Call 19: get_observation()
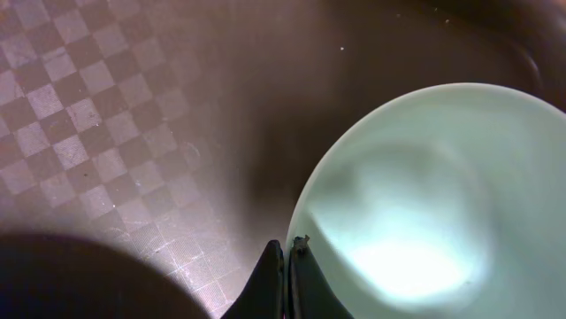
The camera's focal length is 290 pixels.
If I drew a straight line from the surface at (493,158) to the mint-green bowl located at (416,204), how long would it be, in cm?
3.8 cm.
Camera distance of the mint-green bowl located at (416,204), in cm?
13.3 cm.
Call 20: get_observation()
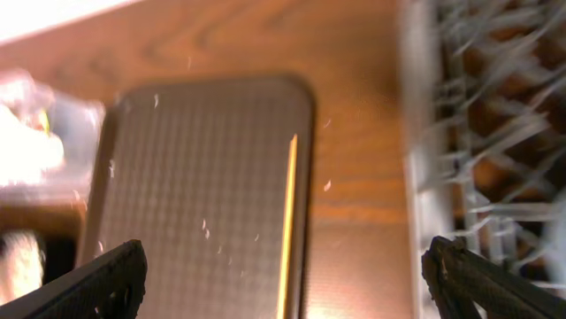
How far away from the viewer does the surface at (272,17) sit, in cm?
36.0 cm.
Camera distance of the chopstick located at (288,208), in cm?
30.7 cm.
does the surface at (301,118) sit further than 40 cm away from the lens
No.
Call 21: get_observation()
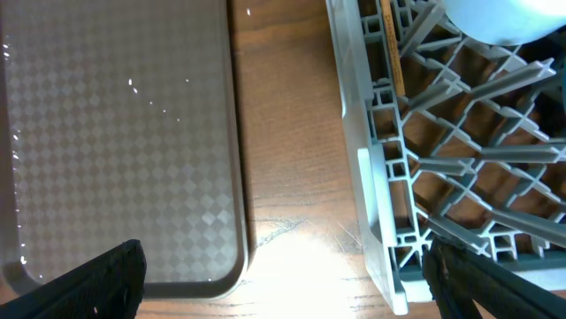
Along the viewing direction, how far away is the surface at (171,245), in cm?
31.1 cm.
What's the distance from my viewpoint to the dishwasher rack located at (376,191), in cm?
18.4 cm.
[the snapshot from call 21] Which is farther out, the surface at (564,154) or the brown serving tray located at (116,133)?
The brown serving tray located at (116,133).
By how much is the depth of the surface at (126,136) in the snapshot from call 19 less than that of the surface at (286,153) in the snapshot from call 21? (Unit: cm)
16.1 cm.
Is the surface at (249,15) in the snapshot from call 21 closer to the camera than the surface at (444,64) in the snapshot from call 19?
No.
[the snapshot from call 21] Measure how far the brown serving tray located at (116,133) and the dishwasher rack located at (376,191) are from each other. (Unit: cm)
28.6 cm.
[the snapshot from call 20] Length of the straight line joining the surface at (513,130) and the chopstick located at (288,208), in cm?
21.8 cm.
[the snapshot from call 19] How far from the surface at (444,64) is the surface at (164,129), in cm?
14.1 cm.
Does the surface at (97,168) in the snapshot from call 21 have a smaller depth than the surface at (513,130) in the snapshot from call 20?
No.
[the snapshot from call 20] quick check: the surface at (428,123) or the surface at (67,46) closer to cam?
The surface at (428,123).
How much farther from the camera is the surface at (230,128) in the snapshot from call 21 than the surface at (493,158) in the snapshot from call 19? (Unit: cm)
17.4 cm.
